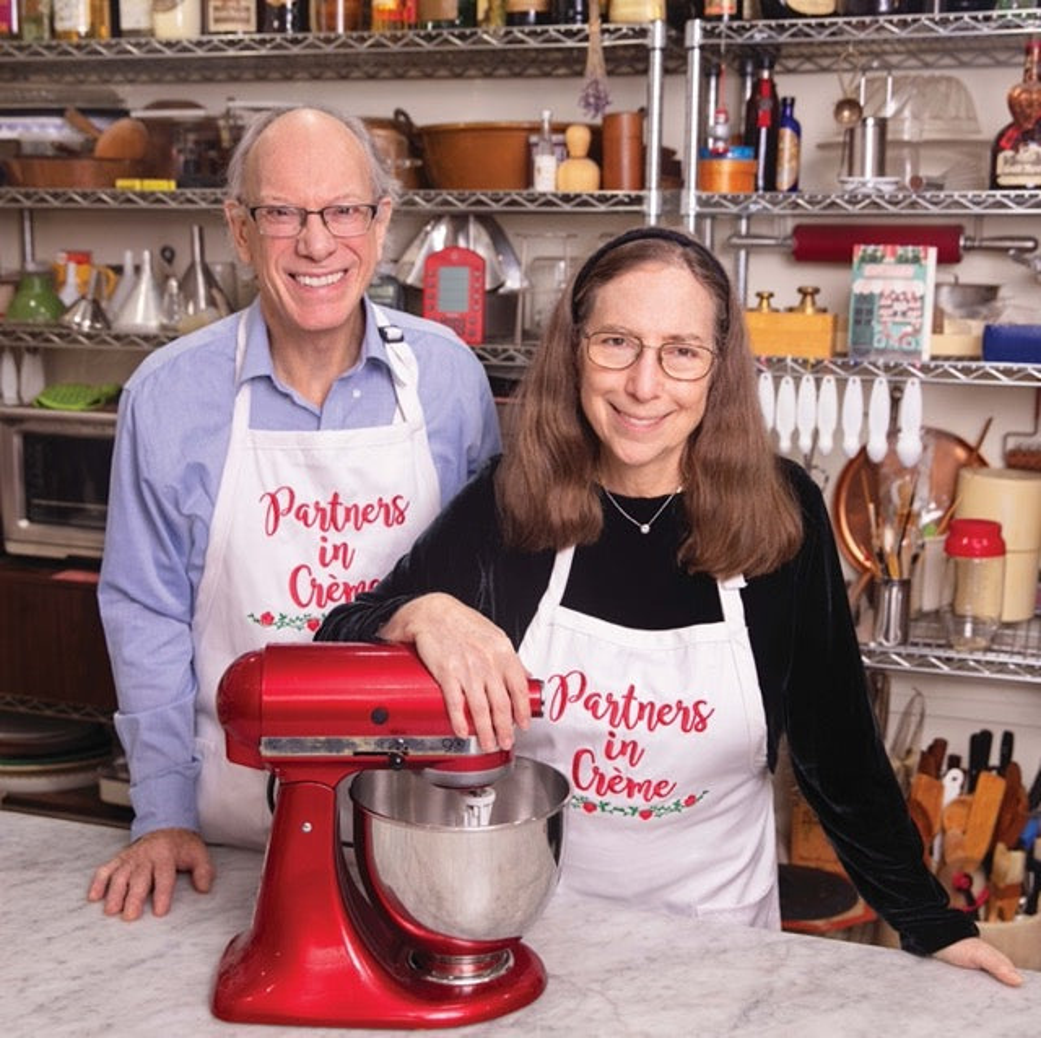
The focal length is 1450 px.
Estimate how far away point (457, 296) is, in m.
2.844
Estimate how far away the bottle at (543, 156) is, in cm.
276.4
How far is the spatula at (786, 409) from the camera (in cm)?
268.2
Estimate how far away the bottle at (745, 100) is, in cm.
281.8
